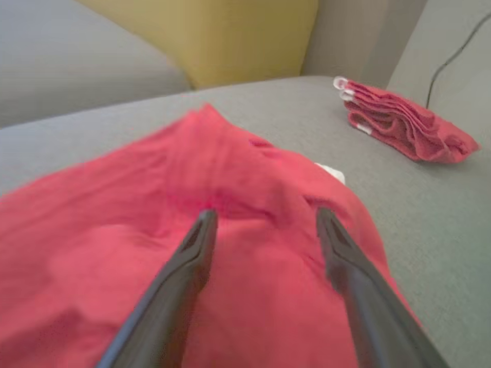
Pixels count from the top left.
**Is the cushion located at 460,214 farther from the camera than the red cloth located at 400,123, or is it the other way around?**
the red cloth

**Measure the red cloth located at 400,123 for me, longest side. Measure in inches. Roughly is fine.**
~6 inches

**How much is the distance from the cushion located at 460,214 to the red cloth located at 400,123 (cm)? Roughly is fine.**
~12 centimetres

